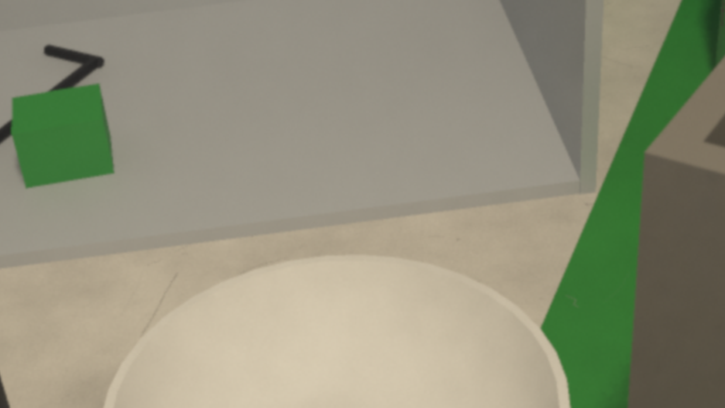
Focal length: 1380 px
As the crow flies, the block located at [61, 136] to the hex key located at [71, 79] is 7.7cm.
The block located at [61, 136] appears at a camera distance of 54.5cm.
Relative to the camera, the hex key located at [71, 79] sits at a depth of 61.6cm.
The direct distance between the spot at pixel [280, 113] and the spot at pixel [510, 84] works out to 10.0cm.
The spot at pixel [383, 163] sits 55.3cm from the camera.
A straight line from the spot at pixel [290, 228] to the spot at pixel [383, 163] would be 5.0cm long.
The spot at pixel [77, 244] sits 52.2cm from the camera.
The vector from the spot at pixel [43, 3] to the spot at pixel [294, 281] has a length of 27.4cm.
